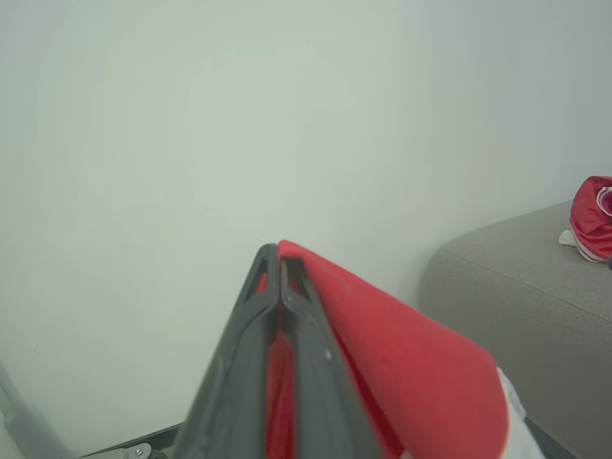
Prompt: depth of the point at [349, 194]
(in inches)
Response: The point at [349, 194] sits about 27 in away.

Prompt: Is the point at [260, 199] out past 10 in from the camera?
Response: Yes

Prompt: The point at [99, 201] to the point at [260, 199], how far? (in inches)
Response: Close to 11 in.

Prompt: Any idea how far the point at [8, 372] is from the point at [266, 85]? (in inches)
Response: 29 in or so.

